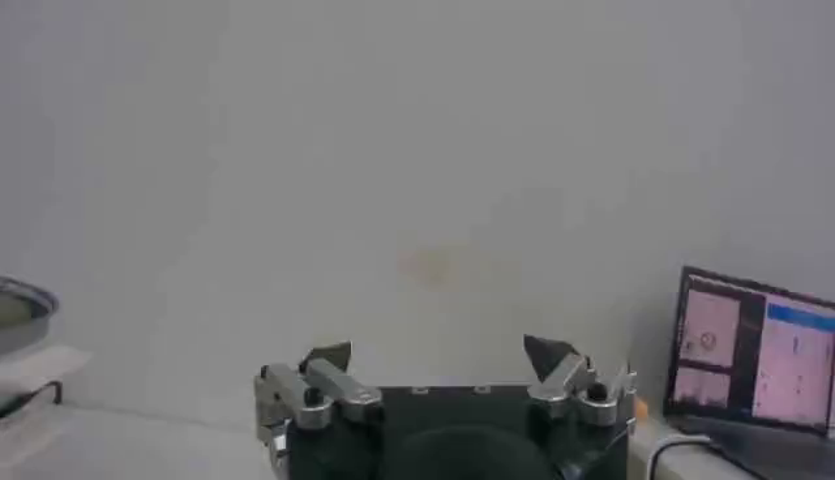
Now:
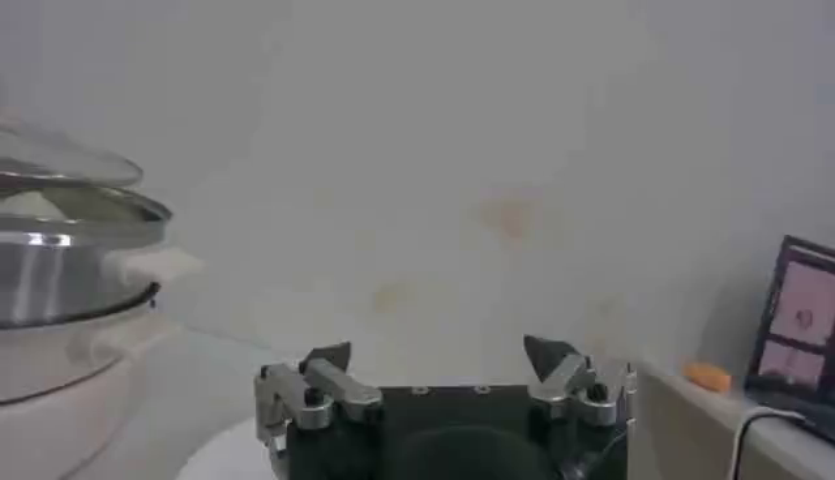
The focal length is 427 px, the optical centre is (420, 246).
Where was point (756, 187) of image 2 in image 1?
[656, 221]
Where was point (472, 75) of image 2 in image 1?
[384, 133]
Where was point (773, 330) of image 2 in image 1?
[682, 356]
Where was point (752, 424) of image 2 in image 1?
[661, 454]
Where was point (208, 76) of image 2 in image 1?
[116, 147]
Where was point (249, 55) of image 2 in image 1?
[159, 125]
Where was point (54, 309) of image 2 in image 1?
out of view
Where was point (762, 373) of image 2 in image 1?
[677, 397]
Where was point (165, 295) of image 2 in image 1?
[76, 374]
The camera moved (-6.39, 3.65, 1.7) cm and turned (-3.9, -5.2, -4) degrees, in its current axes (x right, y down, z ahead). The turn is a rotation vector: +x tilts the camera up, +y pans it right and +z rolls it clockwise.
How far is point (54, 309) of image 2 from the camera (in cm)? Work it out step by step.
Same point in image 1: out of view, so can't triangulate
Depth ≈ 29.1 cm
